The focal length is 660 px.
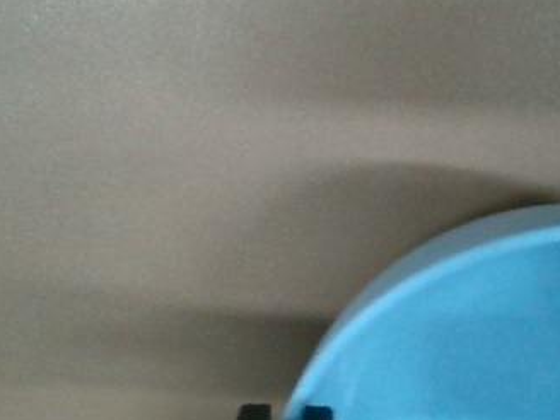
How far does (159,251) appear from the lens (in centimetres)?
18.7

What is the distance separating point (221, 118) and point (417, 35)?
0.054 m

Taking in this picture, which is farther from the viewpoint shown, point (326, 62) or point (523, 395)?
point (523, 395)

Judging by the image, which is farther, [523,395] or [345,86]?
[523,395]

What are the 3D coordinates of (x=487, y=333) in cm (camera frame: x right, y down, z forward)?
(5.9, 3.5, 18.4)

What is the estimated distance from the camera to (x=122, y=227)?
0.609ft

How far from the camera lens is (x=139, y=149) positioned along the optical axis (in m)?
0.177

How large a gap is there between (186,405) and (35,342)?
0.049 metres

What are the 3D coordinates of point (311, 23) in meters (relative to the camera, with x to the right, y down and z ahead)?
(0.008, -0.046, 0.162)

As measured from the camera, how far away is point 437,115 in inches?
6.52

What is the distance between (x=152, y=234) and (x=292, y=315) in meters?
0.045

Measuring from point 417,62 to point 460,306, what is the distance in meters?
0.068

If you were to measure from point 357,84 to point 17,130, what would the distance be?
9.0 centimetres

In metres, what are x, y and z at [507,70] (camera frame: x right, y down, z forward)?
(0.056, -0.034, 0.160)

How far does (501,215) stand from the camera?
0.161 metres

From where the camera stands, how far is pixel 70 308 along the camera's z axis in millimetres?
196

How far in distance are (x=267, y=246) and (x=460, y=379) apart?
69mm

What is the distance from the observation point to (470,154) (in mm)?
168

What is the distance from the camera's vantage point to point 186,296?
191 millimetres

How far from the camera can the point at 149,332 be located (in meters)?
0.196

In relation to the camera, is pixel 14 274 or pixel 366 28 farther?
pixel 14 274
